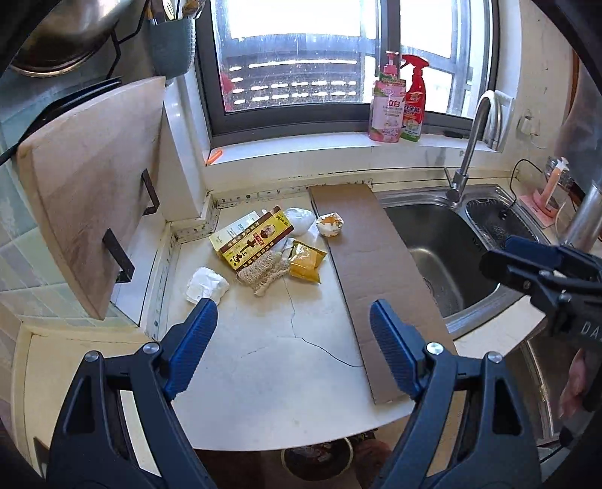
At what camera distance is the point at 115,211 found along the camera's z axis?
21.6 centimetres

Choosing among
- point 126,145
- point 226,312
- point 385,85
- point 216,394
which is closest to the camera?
point 126,145

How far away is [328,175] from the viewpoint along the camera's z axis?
581 millimetres

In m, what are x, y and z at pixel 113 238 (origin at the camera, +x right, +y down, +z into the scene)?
(-0.209, 0.001, 0.208)

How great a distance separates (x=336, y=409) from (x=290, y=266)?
0.233 metres

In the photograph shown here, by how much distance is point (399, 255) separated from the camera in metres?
0.422

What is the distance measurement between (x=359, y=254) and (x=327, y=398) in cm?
26.3

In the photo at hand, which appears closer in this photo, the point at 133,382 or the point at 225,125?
the point at 133,382

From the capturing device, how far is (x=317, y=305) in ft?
1.194

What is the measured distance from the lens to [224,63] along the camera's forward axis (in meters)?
0.483

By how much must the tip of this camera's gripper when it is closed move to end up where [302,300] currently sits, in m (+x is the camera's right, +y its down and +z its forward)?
(0.011, 0.068, 0.240)

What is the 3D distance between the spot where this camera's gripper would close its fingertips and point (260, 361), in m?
0.228

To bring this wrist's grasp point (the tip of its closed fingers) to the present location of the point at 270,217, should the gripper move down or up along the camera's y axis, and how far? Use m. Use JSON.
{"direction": "up", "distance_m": 0.072}

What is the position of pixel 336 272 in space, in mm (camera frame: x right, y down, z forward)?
(72, 61, 401)

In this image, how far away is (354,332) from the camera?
0.327m

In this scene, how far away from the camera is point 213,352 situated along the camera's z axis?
1.007ft

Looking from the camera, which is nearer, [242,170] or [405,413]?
[405,413]

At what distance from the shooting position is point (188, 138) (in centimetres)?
42.3

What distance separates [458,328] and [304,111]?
25.24 inches

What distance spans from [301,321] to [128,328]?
28.5cm

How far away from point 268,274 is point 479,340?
398 mm

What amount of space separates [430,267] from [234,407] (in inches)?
25.97

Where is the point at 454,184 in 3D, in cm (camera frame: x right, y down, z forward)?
(44.4, -14.8, 52.9)

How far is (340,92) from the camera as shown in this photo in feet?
1.949

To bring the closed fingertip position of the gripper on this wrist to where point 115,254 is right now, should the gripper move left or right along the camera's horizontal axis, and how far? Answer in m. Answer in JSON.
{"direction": "left", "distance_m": 0.210}

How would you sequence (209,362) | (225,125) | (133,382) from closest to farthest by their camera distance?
1. (133,382)
2. (209,362)
3. (225,125)

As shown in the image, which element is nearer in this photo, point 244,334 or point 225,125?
point 244,334
